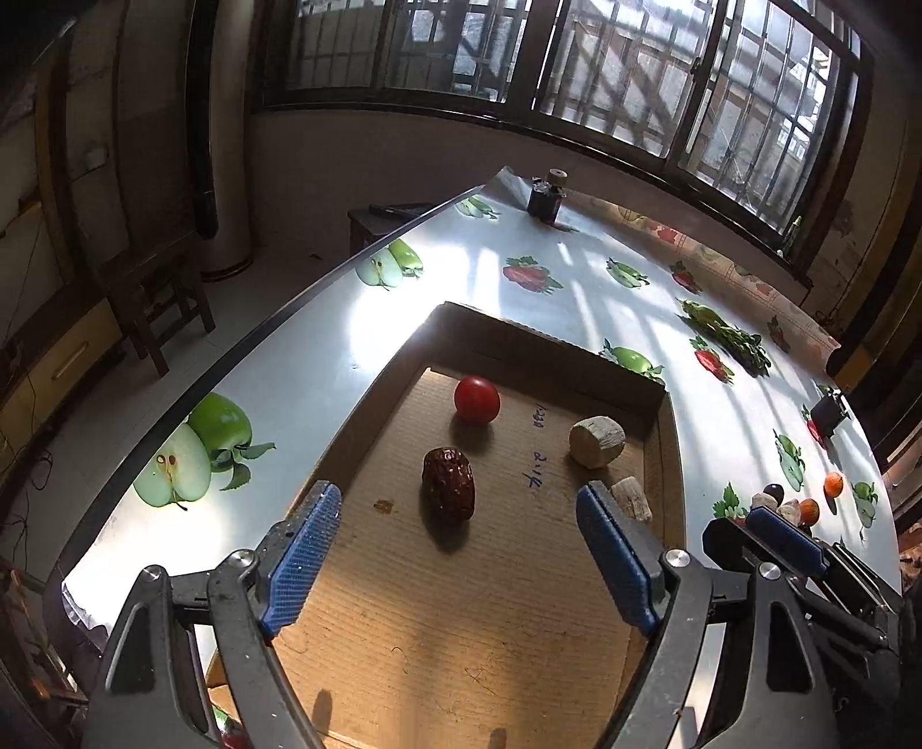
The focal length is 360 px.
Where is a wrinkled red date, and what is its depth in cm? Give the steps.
Pixel: (446, 469)
Edge pixels: (442, 447), (454, 524)
Apparent size = sqrt((454 - 442)**2 + (524 - 447)**2) = 78 px
True size ~ 4.4 cm
Distance = focal length * true size / apparent size = 360 * 4.4 / 78 = 20.3 cm
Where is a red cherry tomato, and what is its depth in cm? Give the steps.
Pixel: (475, 393)
Edge pixels: (477, 377), (477, 424)
Apparent size = 424 - 377 = 47 px
True size ~ 3.1 cm
Distance = focal length * true size / apparent size = 360 * 3.1 / 47 = 23.7 cm
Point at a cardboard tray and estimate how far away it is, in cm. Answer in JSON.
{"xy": [488, 633], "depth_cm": 15.3}
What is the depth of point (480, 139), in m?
1.06
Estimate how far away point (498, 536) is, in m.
0.19
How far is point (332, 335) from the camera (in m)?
0.27
